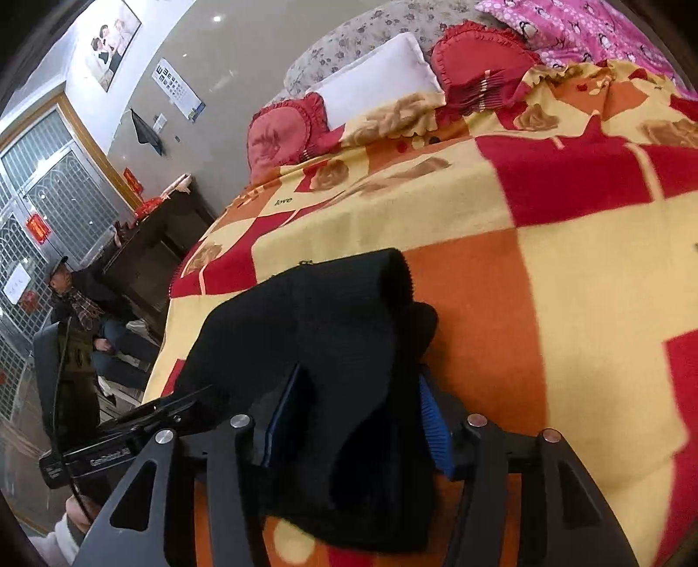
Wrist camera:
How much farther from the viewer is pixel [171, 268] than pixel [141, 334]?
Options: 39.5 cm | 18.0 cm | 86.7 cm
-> 86.7 cm
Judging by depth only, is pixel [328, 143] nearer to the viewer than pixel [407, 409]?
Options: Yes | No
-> No
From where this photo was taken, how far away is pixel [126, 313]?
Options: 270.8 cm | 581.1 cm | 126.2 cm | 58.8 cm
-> 126.2 cm
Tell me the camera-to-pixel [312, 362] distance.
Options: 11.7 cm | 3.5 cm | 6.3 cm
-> 11.7 cm
